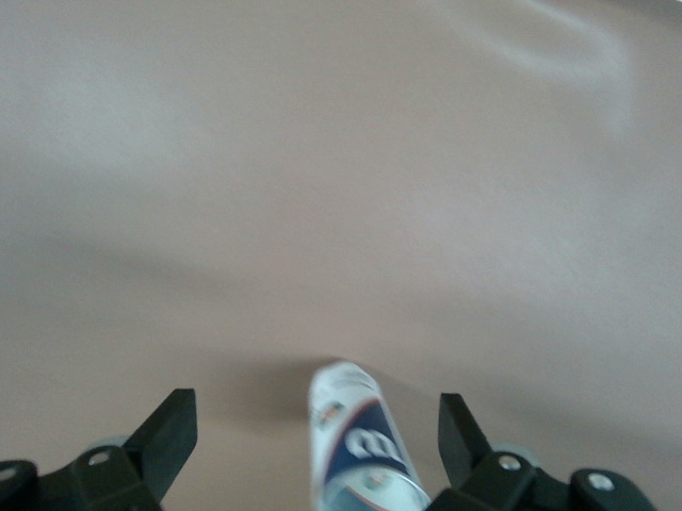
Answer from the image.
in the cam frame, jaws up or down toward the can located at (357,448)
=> Judging by the wrist camera, the tool tip reaches alignment with the can located at (357,448) by moving down.
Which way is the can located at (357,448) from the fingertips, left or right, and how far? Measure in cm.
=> The side offset from the fingertips to the can located at (357,448) works out to 1.9 cm right.
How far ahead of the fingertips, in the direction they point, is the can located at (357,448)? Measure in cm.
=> The forward offset of the can located at (357,448) from the gripper's fingertips along the gripper's pointing direction is 11.9 cm.
